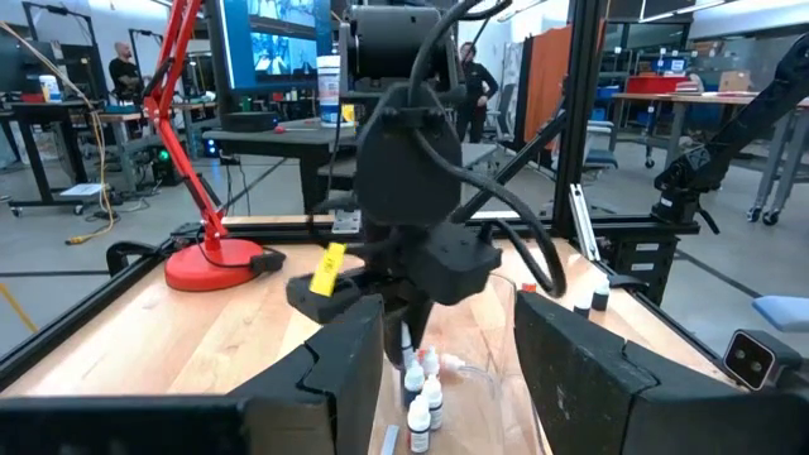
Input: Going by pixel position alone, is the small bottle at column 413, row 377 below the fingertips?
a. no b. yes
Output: b
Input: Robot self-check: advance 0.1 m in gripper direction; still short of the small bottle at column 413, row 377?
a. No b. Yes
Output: b
